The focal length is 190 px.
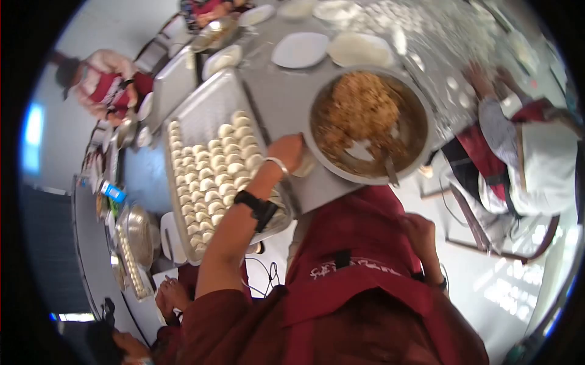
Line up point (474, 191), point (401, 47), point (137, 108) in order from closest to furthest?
point (401, 47) → point (474, 191) → point (137, 108)

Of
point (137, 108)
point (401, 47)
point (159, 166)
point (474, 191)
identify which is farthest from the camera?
point (137, 108)

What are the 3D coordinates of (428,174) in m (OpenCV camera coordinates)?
(0.688, -0.046, 0.890)

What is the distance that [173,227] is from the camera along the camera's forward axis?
52.6 centimetres

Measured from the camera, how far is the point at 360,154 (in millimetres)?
436

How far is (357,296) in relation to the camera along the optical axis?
181 mm

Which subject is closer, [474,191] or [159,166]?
[474,191]

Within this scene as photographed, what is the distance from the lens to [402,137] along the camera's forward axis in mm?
405

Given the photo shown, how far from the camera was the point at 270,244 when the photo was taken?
1.150 metres

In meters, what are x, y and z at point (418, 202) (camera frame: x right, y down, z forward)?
(0.662, 0.118, 0.958)

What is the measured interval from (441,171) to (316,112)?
54.8 centimetres

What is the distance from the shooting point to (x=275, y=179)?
1.130 feet

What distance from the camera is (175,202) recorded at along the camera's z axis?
527 mm

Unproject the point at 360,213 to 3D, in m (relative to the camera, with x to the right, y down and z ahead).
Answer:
(0.148, 0.084, 0.491)

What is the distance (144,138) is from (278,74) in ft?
2.341

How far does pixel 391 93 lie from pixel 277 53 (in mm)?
400

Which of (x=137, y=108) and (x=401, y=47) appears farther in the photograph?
(x=137, y=108)

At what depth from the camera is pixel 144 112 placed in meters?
0.699

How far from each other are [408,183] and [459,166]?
0.530 meters

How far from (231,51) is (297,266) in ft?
2.642

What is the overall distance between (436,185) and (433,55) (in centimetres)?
69.8

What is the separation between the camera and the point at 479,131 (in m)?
0.396
